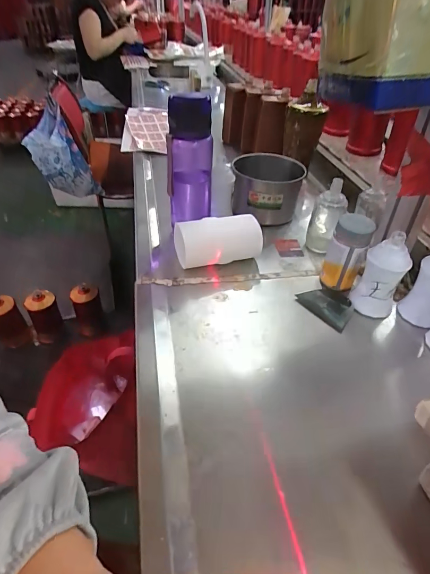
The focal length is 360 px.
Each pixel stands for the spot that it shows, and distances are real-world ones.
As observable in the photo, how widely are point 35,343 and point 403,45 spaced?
1.226 metres

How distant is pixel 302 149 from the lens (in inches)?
33.96

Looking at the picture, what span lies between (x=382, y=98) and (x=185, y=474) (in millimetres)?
469

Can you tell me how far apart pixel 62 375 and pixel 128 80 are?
1.753 m

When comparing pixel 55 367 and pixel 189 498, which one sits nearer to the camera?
pixel 189 498

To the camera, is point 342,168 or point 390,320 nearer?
point 390,320

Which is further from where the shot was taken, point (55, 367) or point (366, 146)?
point (366, 146)

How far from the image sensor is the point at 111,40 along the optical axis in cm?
186.4

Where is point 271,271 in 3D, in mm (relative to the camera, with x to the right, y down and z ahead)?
(91, -24, 585)

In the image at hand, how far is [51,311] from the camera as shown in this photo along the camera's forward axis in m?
1.213

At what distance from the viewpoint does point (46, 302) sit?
1.113 metres

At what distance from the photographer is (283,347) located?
512 millimetres

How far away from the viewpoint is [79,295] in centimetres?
115.5

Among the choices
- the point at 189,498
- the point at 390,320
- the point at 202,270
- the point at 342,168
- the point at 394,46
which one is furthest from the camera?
the point at 342,168

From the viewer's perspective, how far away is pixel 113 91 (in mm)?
2102

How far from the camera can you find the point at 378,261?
1.570 feet

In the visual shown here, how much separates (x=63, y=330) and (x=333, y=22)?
1131 millimetres

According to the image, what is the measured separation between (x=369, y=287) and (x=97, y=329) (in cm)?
98.2

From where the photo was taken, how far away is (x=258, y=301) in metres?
0.528

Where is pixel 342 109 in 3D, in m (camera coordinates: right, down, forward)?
(0.315, -0.436, 0.894)

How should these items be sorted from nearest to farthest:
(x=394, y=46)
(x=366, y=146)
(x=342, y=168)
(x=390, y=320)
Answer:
(x=394, y=46)
(x=390, y=320)
(x=342, y=168)
(x=366, y=146)

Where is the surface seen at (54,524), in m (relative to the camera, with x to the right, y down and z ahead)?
(-0.105, 0.156, 0.238)

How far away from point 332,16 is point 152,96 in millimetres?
1454
